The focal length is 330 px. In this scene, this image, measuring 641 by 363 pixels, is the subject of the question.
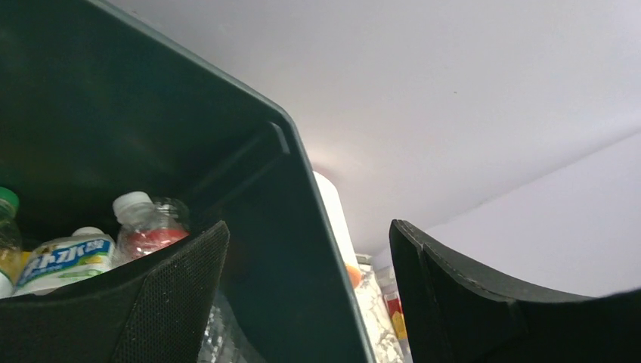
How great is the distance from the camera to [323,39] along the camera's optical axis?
13.61 inches

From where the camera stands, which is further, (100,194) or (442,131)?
(442,131)

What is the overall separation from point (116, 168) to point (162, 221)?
2.74 inches

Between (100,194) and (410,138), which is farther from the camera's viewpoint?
(410,138)

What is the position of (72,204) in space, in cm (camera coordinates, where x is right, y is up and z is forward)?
(-25.8, -1.9, 33.3)

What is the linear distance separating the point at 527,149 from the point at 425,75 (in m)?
0.442

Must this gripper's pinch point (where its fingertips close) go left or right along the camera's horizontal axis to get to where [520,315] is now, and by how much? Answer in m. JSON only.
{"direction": "right", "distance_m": 0.040}

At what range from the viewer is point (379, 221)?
89.0cm

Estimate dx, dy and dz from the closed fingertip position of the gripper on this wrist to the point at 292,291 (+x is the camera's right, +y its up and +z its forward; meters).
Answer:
(-0.020, -0.075, 0.142)

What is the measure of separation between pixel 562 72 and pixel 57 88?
628 mm

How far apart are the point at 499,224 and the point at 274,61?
87.5 centimetres

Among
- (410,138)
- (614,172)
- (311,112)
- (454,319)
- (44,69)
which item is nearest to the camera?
(454,319)

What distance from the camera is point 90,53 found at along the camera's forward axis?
8.62 inches

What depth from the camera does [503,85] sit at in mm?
491

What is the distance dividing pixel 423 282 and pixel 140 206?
0.282 m

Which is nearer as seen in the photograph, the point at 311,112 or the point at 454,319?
the point at 454,319

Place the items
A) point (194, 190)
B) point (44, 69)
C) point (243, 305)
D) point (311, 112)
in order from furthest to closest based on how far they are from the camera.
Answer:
point (311, 112), point (194, 190), point (243, 305), point (44, 69)

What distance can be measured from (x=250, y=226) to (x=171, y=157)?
104 millimetres

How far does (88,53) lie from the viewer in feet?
0.717

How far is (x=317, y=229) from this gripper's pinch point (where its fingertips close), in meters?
0.145

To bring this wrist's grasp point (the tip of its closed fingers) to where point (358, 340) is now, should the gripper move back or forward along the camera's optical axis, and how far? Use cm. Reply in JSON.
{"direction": "forward", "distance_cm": 9.9}

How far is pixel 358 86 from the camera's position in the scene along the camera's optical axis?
421 mm

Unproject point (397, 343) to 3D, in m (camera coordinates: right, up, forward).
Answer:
(0.224, -0.481, 0.993)

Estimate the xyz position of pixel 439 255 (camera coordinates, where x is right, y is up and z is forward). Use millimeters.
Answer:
(35, -21, 99)

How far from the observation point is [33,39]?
0.664ft

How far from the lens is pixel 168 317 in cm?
9.1

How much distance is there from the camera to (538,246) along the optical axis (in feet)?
2.937
